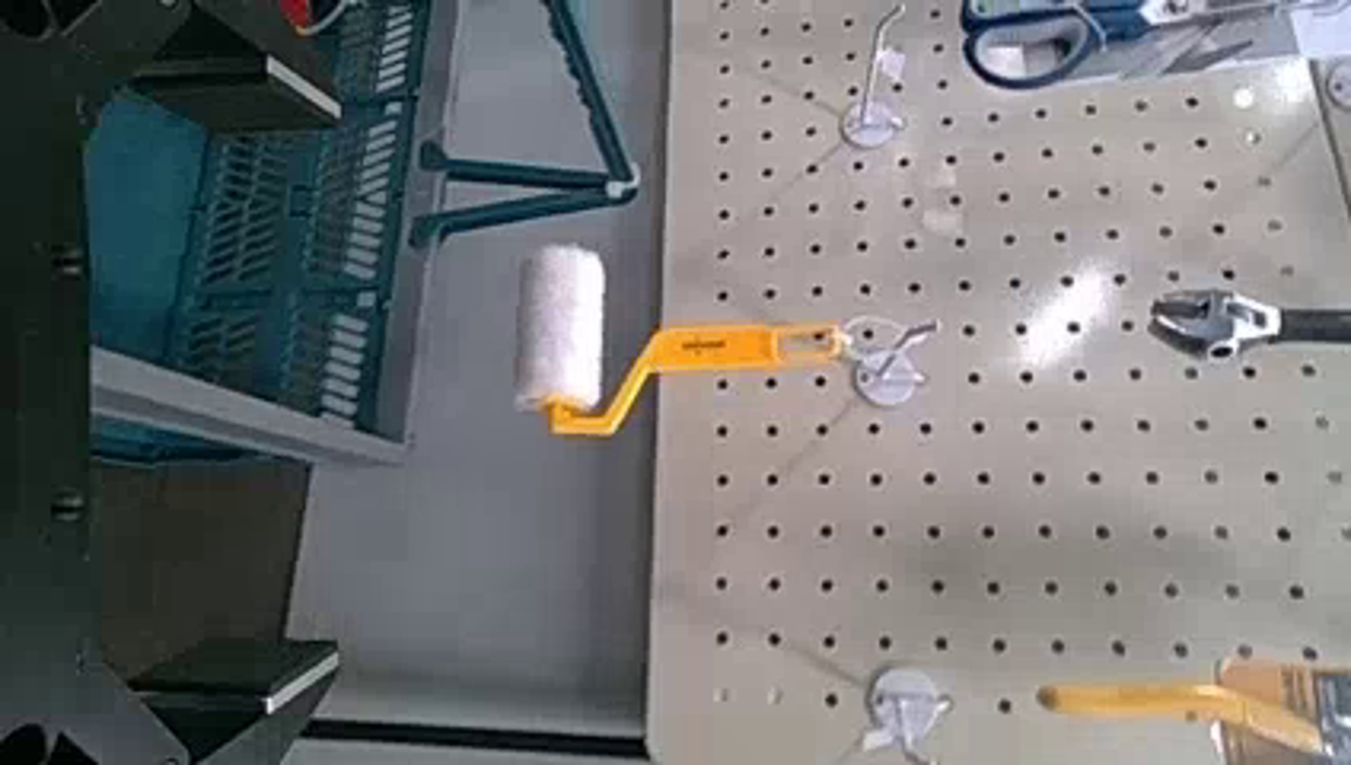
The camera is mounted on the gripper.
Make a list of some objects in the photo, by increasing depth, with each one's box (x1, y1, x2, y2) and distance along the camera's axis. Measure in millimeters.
1. adjustable wrench: [1150, 290, 1351, 360], 293 mm
2. metal pegboard hook: [860, 666, 953, 765], 350 mm
3. beige pegboard: [650, 0, 1351, 765], 369 mm
4. teal plastic basket: [169, 0, 427, 430], 377 mm
5. metal pegboard hook: [841, 316, 940, 408], 398 mm
6. metal pegboard hook: [841, 3, 905, 150], 448 mm

